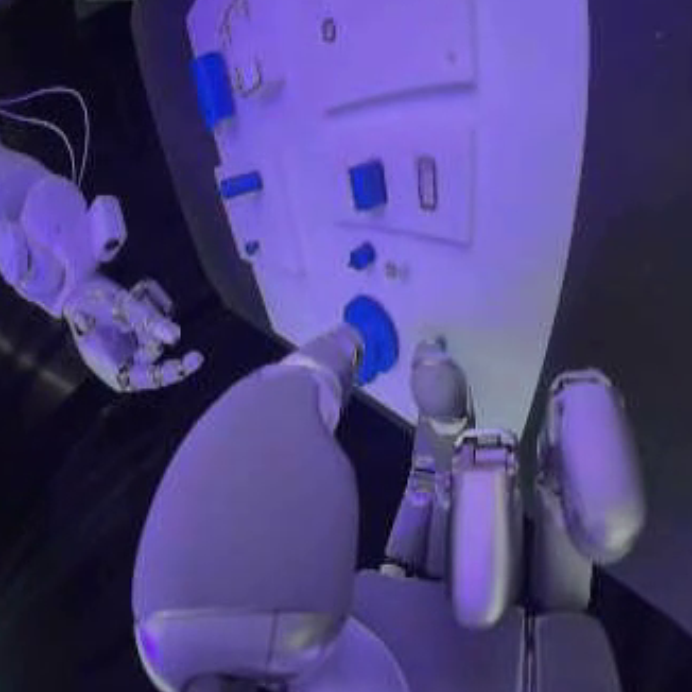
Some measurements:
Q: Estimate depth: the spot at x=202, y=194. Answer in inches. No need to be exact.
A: Approximately 15 in
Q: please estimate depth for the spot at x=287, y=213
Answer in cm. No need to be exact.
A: Approximately 26 cm
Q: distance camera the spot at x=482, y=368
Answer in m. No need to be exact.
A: Approximately 0.19 m
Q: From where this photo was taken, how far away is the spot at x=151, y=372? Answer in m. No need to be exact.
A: Approximately 0.30 m
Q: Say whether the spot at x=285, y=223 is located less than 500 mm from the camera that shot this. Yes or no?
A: Yes
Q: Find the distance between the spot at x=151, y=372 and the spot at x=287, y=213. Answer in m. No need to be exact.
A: Approximately 0.21 m
